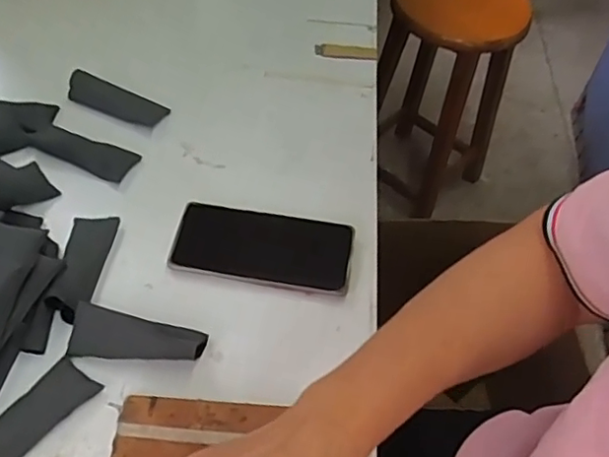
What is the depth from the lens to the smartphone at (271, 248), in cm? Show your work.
Edges: (176, 233), (350, 260)
Real span across the view ≈ 16.1 cm
Span in the image = √((350 − 176)² + (260 − 233)²) = 176 px
Focal length ≈ 590 px
Depth = focal length × real span ÷ span in the image = 590 × 16.1 ÷ 176 = 54.0 cm
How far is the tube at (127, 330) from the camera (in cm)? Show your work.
Edges: (72, 328), (200, 356)
Real span across the view ≈ 10.5 cm
Span in the image = √((200 − 72)² + (356 − 328)²) = 131 px
Depth = focal length × real span ÷ span in the image = 590 × 10.5 ÷ 131 = 47.3 cm
